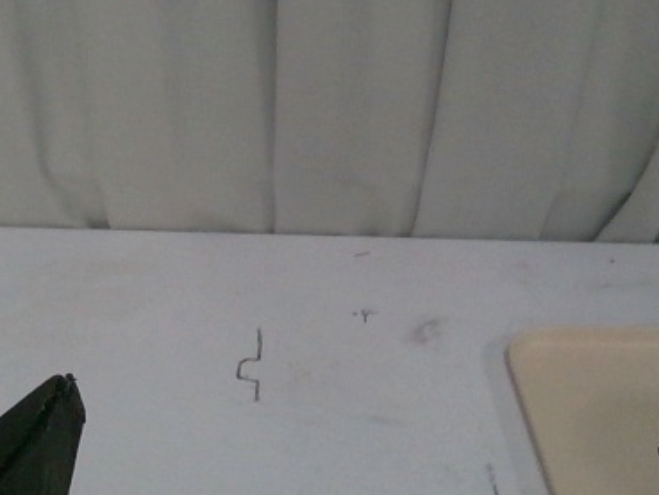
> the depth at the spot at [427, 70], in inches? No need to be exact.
Around 20 in
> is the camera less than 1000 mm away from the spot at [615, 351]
Yes
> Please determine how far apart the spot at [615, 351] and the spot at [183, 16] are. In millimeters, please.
Around 381 mm
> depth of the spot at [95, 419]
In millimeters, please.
Around 431 mm
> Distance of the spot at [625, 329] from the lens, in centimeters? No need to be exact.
Around 51 cm
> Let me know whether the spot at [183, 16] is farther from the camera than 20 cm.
Yes
